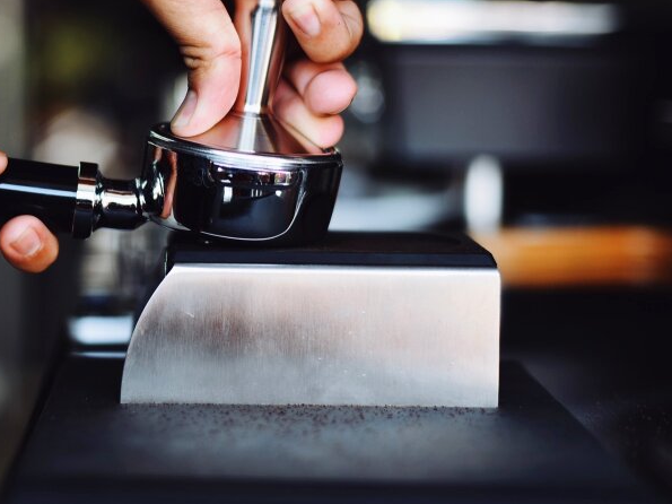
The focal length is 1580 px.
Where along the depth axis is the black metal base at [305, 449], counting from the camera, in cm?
approximately 45.2 cm

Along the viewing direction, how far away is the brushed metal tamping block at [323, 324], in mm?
approximately 494 mm

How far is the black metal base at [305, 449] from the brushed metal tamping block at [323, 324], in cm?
approximately 5.2 cm

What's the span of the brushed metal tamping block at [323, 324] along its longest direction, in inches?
approximately 4.5 in

